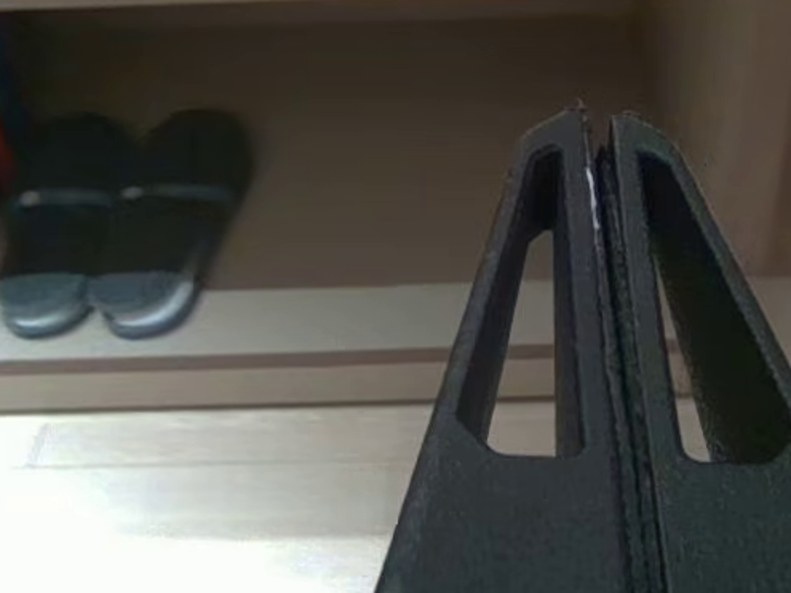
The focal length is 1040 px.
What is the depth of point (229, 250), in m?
0.958
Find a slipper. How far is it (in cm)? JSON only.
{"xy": [190, 173], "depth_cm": 98.5}
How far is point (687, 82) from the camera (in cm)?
87.6
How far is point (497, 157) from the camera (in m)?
1.039
